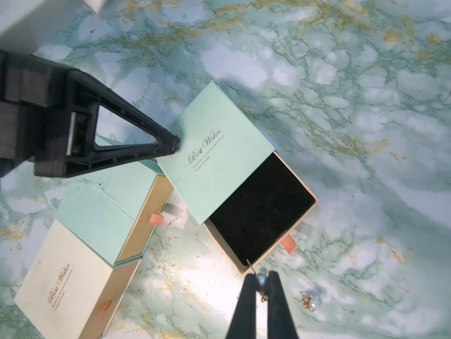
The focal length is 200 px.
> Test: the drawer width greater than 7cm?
No.
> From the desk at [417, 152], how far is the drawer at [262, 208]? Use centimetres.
Approximately 14.4cm.
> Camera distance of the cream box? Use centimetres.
Approximately 19.5cm.
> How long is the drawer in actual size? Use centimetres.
Approximately 8.6cm.
